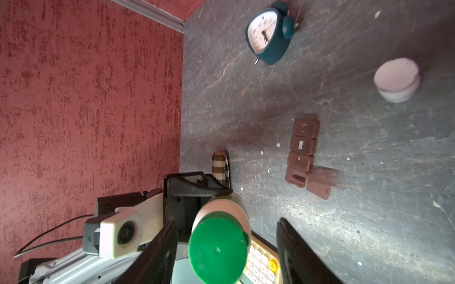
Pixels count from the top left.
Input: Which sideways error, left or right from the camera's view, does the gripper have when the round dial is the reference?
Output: left
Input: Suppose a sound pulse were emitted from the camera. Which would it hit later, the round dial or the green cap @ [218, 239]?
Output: the round dial
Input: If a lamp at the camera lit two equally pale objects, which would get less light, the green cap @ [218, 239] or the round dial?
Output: the round dial
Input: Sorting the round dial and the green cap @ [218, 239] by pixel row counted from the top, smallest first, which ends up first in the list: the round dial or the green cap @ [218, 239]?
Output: the round dial
